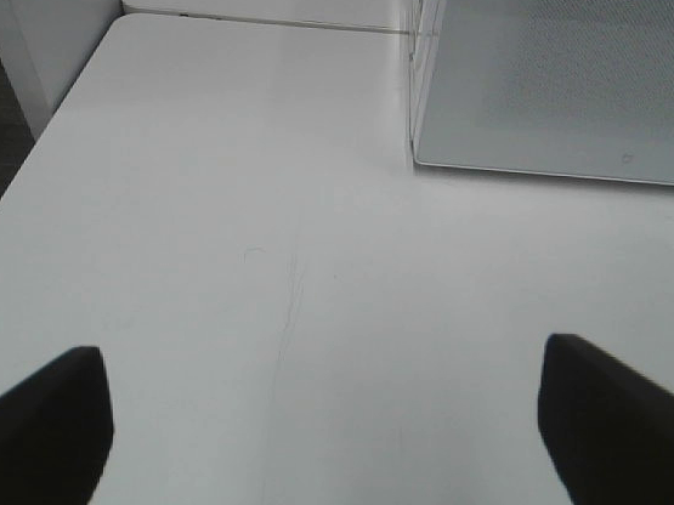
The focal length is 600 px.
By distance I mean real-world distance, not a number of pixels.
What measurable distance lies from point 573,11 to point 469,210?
0.173m

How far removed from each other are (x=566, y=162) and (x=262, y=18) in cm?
39.7

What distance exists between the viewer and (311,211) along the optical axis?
0.506 m

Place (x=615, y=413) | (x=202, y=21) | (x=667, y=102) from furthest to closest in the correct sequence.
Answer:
(x=202, y=21) → (x=667, y=102) → (x=615, y=413)

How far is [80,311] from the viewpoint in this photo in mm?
429

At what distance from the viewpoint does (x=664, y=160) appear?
1.669 feet

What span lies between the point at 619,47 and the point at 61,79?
50.1 cm

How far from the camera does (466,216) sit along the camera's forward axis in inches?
20.06

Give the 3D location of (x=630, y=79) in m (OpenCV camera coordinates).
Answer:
(0.218, -0.129, 0.448)

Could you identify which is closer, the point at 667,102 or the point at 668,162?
the point at 667,102

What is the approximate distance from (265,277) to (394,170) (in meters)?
0.167

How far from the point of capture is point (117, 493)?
34.9 cm

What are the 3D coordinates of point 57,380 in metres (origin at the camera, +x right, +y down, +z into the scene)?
(-0.047, 0.021, 0.101)

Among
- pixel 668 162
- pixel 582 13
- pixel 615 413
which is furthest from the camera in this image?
pixel 668 162

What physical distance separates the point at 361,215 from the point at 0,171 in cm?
128.1

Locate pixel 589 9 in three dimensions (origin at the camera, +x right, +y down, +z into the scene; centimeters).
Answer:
(17.1, -16.5, 40.6)

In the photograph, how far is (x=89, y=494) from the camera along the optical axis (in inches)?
4.45

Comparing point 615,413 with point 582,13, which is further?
point 582,13

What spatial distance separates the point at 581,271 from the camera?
47.6 cm

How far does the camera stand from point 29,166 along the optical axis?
0.524 m

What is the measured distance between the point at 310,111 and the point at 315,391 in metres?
0.307

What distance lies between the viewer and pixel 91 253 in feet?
1.523
